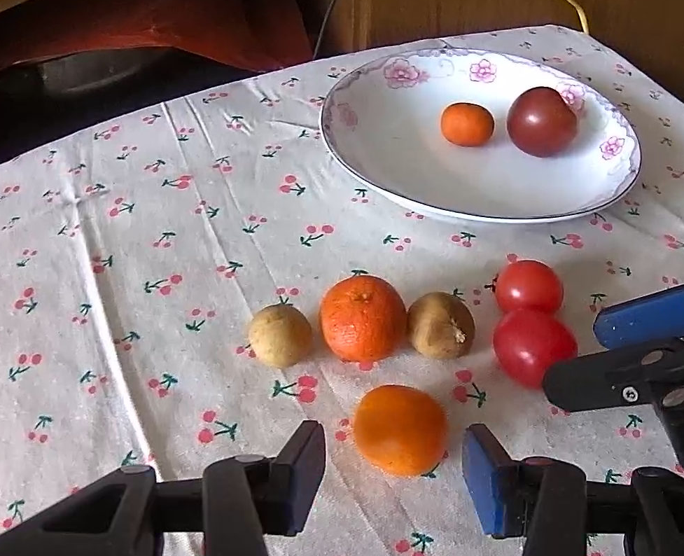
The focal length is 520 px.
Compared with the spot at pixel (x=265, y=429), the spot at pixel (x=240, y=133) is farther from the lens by 13.0 cm.
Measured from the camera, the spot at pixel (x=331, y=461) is 18.1 cm away.
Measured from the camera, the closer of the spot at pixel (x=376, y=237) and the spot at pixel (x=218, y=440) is the spot at pixel (x=218, y=440).
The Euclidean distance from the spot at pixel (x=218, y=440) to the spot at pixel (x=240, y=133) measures 20.3 cm.
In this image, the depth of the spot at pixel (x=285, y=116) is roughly 33.1 cm.
